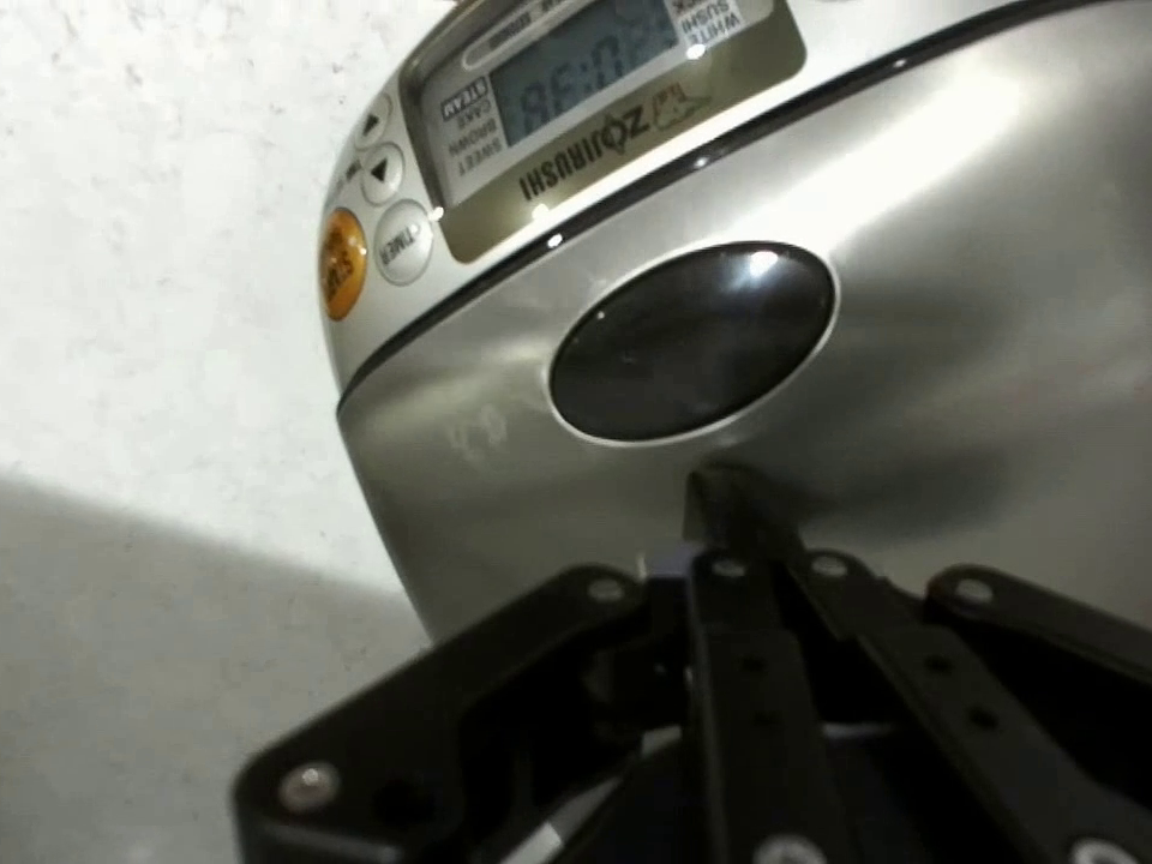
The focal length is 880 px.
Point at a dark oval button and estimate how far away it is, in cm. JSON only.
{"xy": [695, 342], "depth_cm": 17.5}
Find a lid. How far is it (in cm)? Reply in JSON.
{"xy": [1063, 384], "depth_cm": 16.1}
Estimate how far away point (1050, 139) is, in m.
0.153
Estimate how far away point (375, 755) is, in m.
0.089
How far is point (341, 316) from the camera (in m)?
0.220
